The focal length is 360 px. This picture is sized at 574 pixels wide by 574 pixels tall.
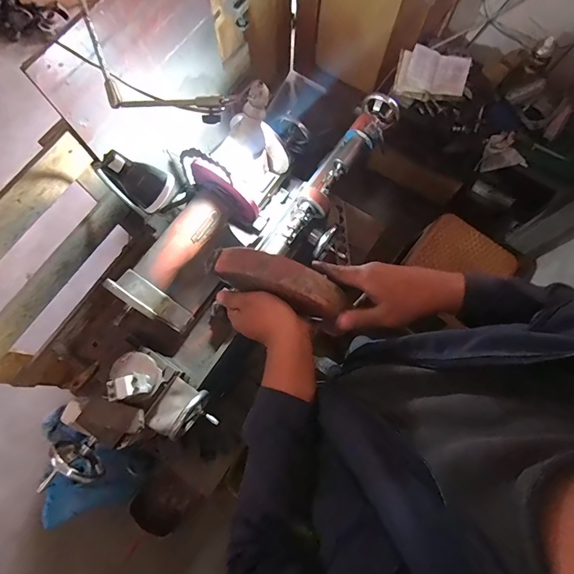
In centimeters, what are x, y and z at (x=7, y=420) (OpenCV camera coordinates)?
(-133.4, 63.8, 173.1)

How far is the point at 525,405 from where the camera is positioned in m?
0.23

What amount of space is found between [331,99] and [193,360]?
1.66 metres

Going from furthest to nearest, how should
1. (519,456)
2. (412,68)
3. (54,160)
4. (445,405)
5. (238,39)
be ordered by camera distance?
(412,68) > (238,39) > (54,160) > (445,405) > (519,456)

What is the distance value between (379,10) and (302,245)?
3.901ft

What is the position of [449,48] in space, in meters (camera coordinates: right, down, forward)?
(0.574, -0.842, 1.279)

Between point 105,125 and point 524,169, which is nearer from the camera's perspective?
point 105,125

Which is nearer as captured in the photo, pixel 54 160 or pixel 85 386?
pixel 54 160

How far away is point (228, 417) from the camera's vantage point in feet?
4.55

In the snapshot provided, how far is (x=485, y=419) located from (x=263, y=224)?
90.1cm

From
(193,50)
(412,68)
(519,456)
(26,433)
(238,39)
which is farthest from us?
(26,433)

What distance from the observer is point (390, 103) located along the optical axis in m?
0.96

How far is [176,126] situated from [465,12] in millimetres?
1060

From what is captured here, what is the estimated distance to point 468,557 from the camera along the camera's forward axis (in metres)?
0.16

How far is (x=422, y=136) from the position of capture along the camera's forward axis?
4.539ft

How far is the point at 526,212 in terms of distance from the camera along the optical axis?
4.758 feet

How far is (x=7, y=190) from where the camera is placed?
0.74m

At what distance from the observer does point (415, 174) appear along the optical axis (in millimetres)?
1539

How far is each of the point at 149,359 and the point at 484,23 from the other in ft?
5.00

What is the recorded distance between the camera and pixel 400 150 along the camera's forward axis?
4.825ft

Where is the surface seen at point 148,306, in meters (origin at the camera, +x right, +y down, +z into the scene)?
(-0.304, 0.043, 0.798)

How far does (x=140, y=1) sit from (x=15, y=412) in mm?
1884
